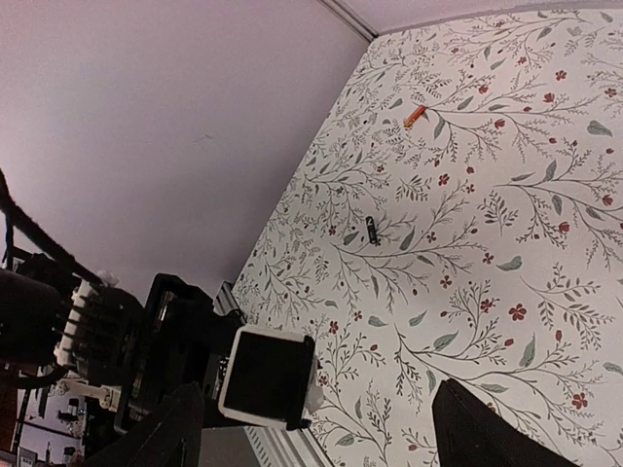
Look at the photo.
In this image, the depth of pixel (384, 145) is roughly 522 mm.
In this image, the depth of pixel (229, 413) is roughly 88 mm.
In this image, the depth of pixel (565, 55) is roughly 297 mm.
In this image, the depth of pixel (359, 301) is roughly 436 mm.
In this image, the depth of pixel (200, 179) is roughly 697 mm.
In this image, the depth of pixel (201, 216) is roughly 722 mm.
